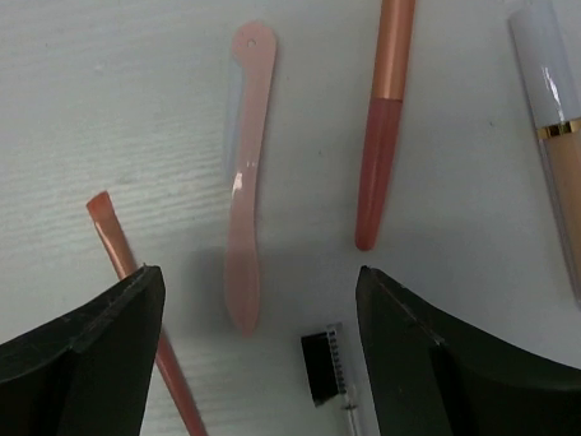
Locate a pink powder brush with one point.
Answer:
[390, 70]

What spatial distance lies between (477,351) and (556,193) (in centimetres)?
11.0

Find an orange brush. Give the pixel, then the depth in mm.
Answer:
(179,385), 174 mm

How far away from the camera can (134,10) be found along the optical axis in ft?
0.541

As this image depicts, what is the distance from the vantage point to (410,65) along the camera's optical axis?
6.71 inches

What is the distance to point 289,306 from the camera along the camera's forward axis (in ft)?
0.572

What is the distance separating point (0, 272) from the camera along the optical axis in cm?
16.9

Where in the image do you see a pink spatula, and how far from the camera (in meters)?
(247, 179), 0.170 meters

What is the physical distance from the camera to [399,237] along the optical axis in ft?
0.572

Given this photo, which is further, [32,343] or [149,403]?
[149,403]

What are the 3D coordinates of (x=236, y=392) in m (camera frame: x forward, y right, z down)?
(0.175, -0.019, 0.061)

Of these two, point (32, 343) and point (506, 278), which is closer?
point (32, 343)

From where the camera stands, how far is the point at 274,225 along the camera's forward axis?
172 mm

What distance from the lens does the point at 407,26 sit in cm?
16.5

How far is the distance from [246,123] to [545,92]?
0.098 m

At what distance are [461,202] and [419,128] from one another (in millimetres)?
29

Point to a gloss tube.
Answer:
(568, 159)

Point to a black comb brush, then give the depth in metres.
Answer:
(329, 369), 0.175 metres

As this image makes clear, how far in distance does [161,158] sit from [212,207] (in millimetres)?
24

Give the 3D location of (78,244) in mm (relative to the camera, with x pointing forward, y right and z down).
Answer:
(169, -73, 9)

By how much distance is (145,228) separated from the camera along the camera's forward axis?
17.0 cm
